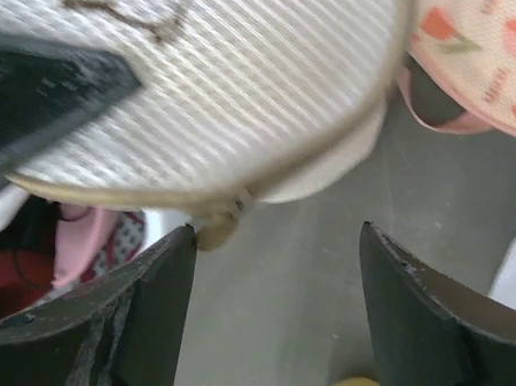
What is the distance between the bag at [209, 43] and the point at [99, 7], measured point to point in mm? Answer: 35 millimetres
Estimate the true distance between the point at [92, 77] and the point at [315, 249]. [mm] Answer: 260 millimetres
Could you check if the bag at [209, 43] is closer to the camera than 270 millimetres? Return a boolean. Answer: True
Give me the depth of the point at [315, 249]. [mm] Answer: 363 millimetres
